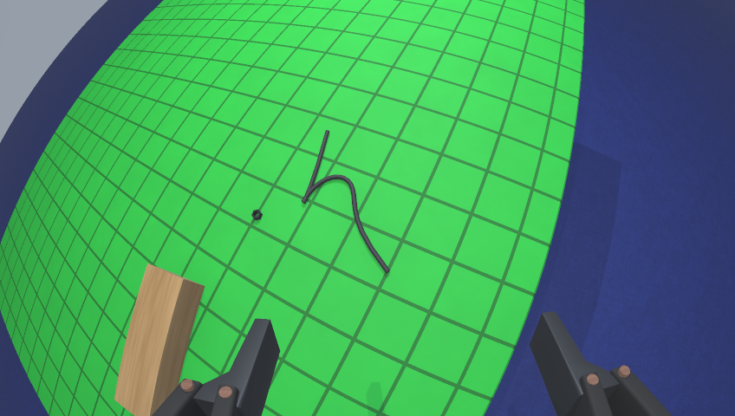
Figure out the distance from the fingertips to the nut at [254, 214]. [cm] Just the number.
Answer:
25.0
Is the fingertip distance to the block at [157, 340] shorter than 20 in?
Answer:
Yep
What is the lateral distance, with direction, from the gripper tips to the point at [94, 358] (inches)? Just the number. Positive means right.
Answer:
-14.6
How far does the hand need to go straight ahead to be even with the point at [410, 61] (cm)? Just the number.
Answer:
33.9
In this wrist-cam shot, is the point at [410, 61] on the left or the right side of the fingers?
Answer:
right
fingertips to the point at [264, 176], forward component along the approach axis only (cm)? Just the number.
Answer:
23.5
